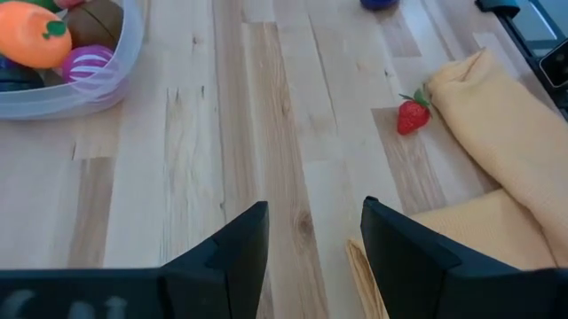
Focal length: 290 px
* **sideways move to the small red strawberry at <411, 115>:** 4.5 inches to the right.
